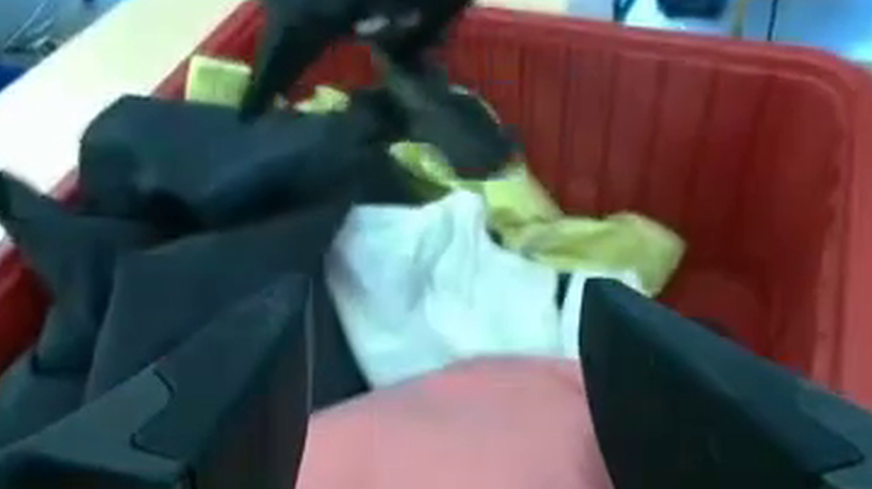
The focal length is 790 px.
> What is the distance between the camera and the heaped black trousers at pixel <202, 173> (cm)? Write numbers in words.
forty-three centimetres
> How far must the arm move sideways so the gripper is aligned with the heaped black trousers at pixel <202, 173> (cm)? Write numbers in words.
left eleven centimetres
